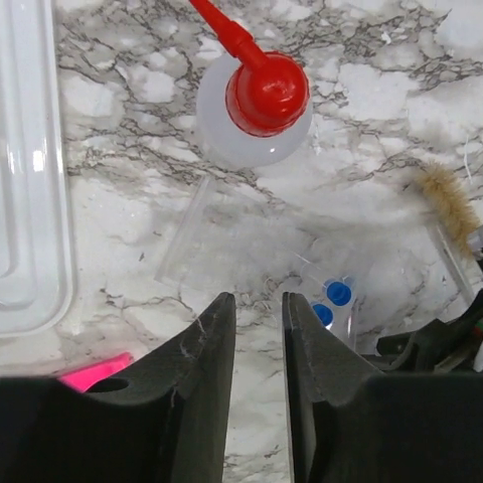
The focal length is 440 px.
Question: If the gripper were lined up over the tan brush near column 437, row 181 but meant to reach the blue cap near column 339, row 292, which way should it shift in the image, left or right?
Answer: left

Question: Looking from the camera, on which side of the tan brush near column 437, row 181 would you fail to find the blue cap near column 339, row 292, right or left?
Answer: right

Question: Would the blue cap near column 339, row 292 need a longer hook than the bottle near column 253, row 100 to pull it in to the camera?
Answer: yes

